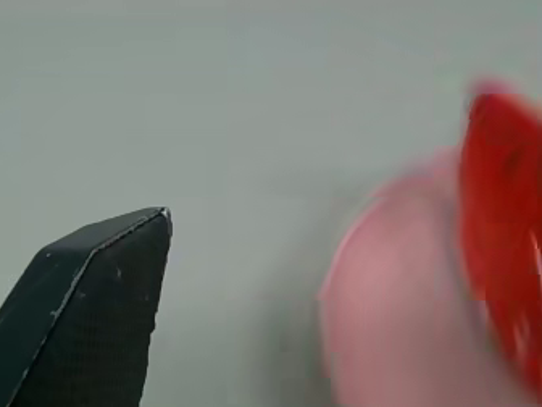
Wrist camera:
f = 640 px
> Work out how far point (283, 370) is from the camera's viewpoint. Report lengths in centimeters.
21.7 cm
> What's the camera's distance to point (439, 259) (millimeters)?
238 mm
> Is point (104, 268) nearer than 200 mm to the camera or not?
yes
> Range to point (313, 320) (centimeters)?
23.1 cm
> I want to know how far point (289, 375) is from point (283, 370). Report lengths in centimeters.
0.3 cm
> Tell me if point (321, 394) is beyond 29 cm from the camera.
no
